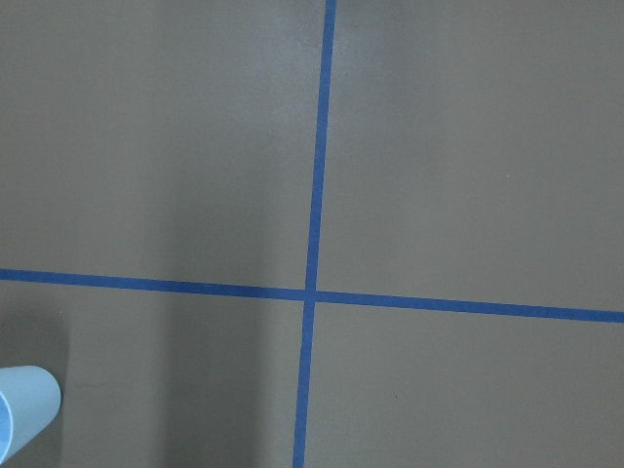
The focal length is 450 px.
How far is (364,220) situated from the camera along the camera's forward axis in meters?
0.42

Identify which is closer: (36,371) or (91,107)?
(36,371)

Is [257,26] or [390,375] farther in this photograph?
[257,26]

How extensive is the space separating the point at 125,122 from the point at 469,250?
0.34m

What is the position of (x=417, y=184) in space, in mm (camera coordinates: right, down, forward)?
(99, -45, 421)

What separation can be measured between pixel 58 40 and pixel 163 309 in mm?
279

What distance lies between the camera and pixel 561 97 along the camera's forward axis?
0.43 metres

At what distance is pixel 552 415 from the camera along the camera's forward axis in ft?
1.32

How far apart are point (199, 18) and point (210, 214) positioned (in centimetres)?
19.3

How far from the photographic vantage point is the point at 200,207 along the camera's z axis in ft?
1.37

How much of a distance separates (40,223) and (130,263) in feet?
0.30

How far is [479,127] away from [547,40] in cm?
11.1

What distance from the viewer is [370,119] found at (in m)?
0.43

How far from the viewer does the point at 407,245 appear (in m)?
0.42

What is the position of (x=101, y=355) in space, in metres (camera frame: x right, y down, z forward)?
(-0.190, 0.111, 0.406)

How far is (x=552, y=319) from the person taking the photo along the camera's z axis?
411mm

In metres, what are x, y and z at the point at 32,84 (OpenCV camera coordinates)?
(-0.267, -0.142, 0.428)

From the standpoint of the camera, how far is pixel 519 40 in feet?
1.42

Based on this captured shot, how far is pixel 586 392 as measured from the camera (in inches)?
15.98

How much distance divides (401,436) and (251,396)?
0.456 feet
